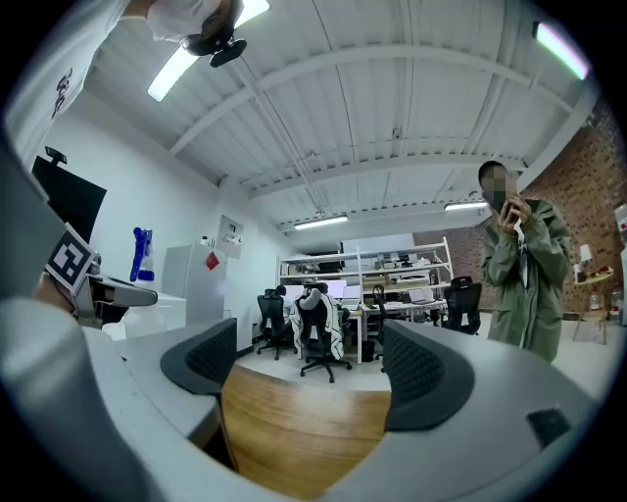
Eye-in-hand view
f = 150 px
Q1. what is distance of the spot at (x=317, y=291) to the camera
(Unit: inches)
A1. Depth: 64.1 in.

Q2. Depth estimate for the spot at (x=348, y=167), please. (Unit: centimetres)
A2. Estimated at 203.6 cm.

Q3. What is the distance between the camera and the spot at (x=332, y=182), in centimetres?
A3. Depth: 247.8 cm.

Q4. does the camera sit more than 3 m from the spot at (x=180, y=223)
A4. no

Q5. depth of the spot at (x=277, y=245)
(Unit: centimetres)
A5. I'd say 365.0 cm.

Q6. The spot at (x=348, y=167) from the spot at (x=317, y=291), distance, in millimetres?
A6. That's roughly 1826 mm.

